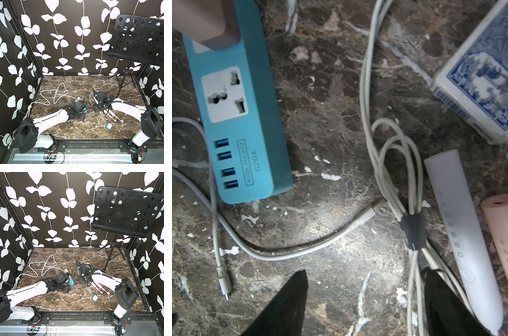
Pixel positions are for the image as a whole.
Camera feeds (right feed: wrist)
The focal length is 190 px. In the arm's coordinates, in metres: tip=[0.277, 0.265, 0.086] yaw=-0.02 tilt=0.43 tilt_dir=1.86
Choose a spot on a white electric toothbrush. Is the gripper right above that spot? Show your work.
White electric toothbrush: at (457, 221)
Where the gripper would land: (375, 228)
Error right in the image ≈ 0.063 m
Error up in the image ≈ 0.015 m
Image right, in the arm's axes = (cos(yaw), sin(yaw)) = (cos(-0.02), sin(-0.02)) = (1.000, -0.020)
Image up, in the arm's axes = (-sin(yaw), cos(yaw)) = (0.020, 1.000)
Move = error right × image right + error up × image up = 0.063 × (1.000, -0.020) + 0.015 × (0.020, 1.000) = (0.063, 0.014) m
New position = tip + move = (0.277, 0.265) + (0.063, 0.014) = (0.340, 0.279) m
Distance to move = √(0.063² + 0.014²) = 0.065 m
Lined up (within 0.02 m)? 0.065 ≥ 0.02, so no
